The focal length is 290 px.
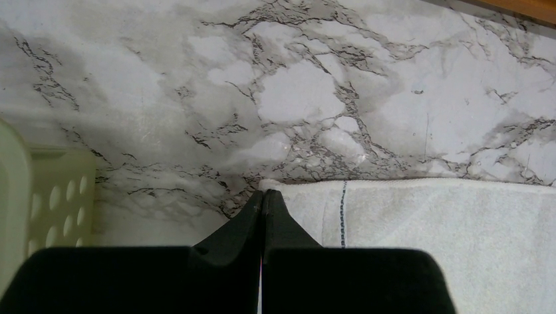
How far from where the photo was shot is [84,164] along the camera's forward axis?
133 millimetres

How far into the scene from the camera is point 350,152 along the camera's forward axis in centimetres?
19.7

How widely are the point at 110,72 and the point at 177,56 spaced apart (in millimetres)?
36

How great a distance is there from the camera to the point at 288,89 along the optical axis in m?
0.183

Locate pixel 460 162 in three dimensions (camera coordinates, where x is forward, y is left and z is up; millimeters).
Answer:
(223, -143, -5)

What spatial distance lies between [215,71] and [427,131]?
0.158 m

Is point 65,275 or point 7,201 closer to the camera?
point 65,275

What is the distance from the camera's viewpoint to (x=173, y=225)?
168mm

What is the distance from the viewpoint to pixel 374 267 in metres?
0.032

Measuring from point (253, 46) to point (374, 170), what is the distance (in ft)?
0.379

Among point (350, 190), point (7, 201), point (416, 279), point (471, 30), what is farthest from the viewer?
point (471, 30)

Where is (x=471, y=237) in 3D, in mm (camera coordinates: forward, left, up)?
(227, -155, -65)

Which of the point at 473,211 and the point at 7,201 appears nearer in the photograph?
the point at 7,201

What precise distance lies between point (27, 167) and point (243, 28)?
0.134 meters

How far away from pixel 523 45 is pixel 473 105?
7.2cm

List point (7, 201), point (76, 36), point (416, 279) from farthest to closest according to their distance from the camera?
1. point (76, 36)
2. point (7, 201)
3. point (416, 279)

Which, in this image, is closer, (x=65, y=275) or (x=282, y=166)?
(x=65, y=275)

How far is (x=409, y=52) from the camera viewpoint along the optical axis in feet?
0.676

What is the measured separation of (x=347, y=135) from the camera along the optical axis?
196 millimetres

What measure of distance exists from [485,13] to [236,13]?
0.639 ft

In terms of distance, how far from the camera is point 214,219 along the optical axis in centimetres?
17.4

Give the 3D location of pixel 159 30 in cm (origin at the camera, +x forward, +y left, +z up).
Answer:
(16.1, 6.6, 7.1)

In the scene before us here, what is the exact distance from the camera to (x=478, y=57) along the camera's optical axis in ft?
0.733
